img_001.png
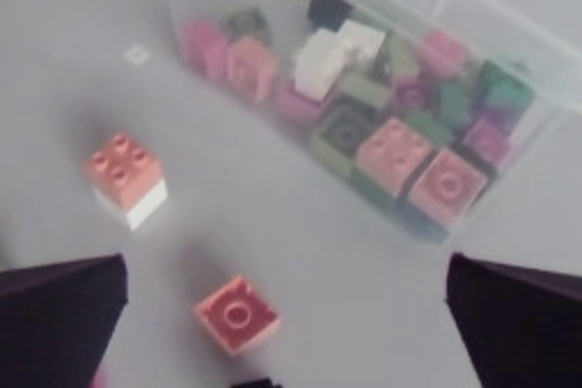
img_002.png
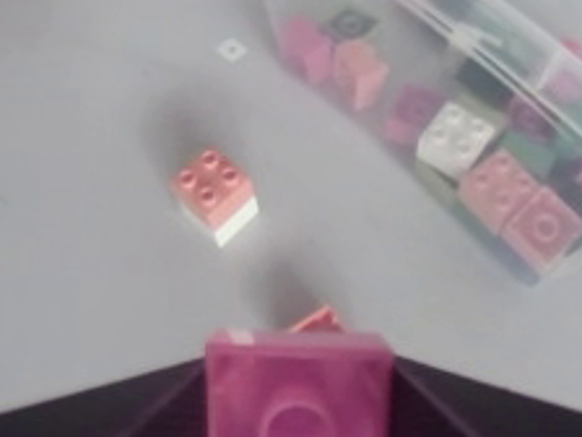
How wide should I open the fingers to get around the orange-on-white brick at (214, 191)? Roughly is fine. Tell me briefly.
Something like 2 inches.
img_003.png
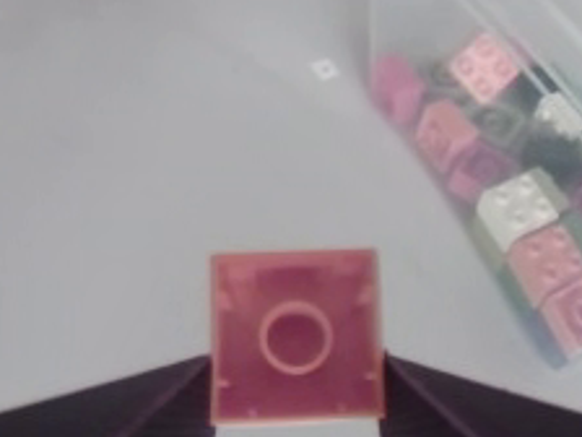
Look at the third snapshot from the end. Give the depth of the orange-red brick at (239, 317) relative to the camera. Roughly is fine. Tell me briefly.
Looks like 10 inches.
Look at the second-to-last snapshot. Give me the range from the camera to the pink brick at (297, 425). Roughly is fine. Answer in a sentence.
It's 4 inches away.
